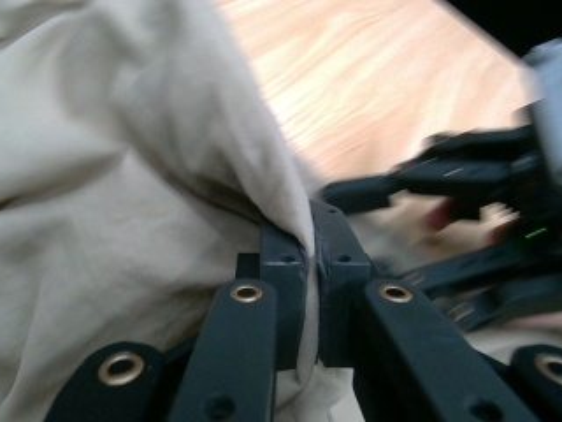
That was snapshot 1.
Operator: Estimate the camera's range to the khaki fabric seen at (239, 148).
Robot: 11.3 cm
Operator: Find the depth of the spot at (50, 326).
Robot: 13.2 cm
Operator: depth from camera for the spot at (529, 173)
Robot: 16.6 cm
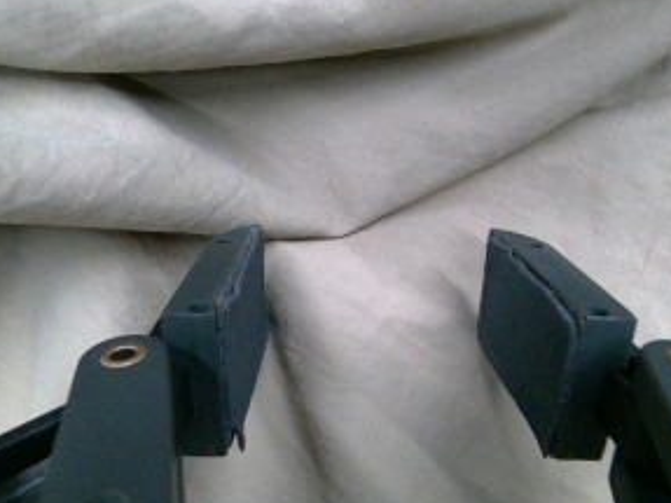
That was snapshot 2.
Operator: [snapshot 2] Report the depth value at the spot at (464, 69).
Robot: 12.7 cm
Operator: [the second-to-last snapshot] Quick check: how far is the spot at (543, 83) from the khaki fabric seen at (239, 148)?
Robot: 10.3 cm
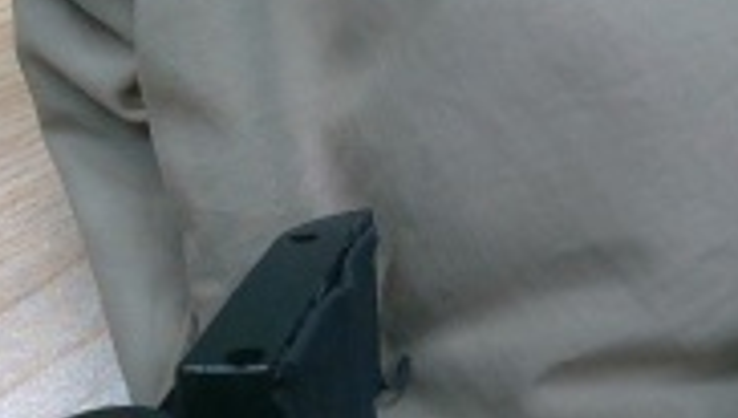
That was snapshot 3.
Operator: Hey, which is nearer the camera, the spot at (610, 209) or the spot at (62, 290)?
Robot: The spot at (610, 209)
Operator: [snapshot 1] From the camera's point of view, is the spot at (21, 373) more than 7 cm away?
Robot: Yes
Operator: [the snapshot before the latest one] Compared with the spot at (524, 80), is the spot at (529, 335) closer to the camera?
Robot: Yes
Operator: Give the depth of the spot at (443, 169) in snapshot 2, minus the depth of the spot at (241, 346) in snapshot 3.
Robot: 4.4 cm
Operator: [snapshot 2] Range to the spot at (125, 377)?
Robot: 6.1 cm
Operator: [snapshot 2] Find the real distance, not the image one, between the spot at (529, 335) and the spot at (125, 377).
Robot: 5.7 cm
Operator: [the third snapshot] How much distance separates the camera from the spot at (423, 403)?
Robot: 9.4 cm
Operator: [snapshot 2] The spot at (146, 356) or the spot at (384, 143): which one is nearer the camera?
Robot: The spot at (146, 356)
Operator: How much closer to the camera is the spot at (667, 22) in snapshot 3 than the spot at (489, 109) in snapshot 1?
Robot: 24.2 cm
